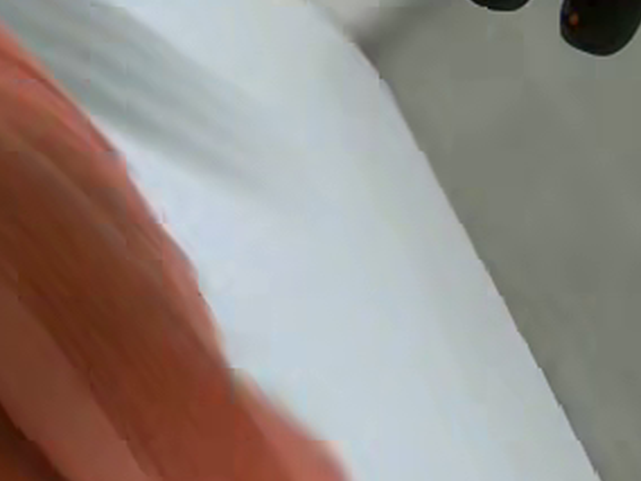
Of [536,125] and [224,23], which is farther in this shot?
[536,125]

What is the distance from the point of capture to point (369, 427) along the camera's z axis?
0.374 m

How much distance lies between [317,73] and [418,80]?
7.76 inches

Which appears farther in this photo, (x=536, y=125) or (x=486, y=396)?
(x=536, y=125)

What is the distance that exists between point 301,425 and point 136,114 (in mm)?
149

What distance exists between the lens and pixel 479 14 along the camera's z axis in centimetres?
81.7

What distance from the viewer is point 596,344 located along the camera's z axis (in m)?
0.661

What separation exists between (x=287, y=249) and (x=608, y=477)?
33.1 cm

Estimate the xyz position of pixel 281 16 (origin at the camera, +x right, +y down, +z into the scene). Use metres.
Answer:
(-0.031, -0.170, 0.680)

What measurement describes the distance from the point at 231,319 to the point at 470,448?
17.9 cm

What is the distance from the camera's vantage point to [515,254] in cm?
72.1

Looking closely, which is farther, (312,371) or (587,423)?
(587,423)

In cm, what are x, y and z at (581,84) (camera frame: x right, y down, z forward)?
(20.6, -12.4, 73.5)

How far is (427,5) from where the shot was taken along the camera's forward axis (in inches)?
33.53

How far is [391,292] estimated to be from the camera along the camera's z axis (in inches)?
19.79

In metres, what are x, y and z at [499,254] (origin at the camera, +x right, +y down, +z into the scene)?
(0.141, 0.011, 0.728)

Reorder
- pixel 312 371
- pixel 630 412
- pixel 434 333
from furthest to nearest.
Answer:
1. pixel 630 412
2. pixel 434 333
3. pixel 312 371

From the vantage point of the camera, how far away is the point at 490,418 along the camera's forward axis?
1.678 ft

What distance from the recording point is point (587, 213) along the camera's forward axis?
2.286 feet

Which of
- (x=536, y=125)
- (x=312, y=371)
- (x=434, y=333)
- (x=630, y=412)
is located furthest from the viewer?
(x=536, y=125)

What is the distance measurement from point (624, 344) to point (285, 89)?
0.984ft

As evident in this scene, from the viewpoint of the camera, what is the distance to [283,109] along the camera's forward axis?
1.792 feet

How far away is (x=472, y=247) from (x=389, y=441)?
37.5 centimetres
